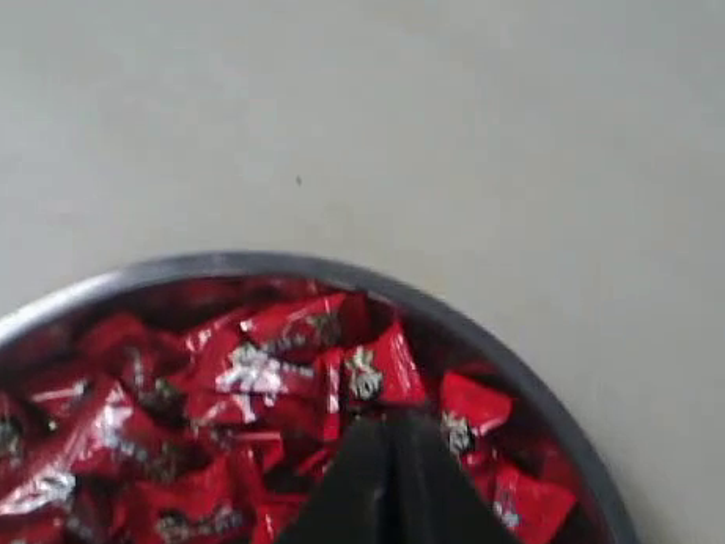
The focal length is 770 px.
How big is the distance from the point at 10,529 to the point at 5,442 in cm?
2.5

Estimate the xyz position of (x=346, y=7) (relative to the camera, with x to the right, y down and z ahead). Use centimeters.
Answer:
(-0.7, -11.4, 33.5)

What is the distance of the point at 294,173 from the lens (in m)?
0.30

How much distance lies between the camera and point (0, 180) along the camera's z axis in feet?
0.96

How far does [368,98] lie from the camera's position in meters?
0.32

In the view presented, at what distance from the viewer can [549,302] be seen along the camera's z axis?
284mm

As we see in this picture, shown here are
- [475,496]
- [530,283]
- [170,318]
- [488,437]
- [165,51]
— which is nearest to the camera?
[475,496]

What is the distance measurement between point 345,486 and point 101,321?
0.543ft

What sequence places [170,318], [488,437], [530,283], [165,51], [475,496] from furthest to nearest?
[165,51]
[530,283]
[170,318]
[488,437]
[475,496]

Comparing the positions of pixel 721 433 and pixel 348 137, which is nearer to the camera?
pixel 721 433

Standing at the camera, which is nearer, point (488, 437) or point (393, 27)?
point (488, 437)

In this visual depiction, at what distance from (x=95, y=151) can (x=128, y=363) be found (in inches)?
3.85

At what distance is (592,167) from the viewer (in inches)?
12.16

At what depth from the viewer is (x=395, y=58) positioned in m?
0.33

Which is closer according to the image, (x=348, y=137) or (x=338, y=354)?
(x=338, y=354)

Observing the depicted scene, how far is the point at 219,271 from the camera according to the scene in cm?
24.1

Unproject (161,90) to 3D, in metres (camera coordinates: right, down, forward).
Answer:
(-0.079, -0.072, 0.312)

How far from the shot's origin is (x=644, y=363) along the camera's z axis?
277 mm

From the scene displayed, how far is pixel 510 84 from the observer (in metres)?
0.32

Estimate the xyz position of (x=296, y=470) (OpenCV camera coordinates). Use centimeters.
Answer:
(-2.0, 6.0, 23.7)

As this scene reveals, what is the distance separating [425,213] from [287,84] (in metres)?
0.08

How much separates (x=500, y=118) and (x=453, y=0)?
2.49 inches

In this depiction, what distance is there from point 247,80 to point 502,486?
187mm
